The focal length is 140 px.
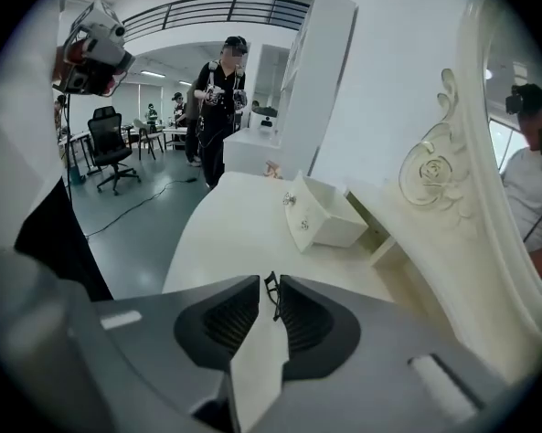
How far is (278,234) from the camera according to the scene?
0.260m

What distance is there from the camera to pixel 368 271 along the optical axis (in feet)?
0.715

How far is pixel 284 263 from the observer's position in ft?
0.690

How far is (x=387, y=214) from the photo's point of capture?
213mm

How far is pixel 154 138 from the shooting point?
88.13 inches

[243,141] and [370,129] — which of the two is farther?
[243,141]

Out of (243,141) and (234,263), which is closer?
(234,263)

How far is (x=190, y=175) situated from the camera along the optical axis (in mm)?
2022

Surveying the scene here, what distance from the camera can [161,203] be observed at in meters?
1.395

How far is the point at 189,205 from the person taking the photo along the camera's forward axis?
4.873 feet

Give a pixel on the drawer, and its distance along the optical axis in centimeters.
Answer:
(322, 219), 20.1 centimeters

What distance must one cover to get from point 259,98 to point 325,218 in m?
5.358

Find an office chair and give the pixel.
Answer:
[108,150]

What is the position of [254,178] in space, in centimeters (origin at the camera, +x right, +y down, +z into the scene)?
(-5.2, -11.9, 42.3)

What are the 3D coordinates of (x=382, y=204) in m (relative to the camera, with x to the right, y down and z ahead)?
(0.232, -0.025, 0.241)

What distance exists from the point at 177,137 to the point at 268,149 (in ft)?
11.959

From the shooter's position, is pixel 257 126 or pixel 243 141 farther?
pixel 257 126

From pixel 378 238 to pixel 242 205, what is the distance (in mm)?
345

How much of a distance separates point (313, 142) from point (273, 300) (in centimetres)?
97.4
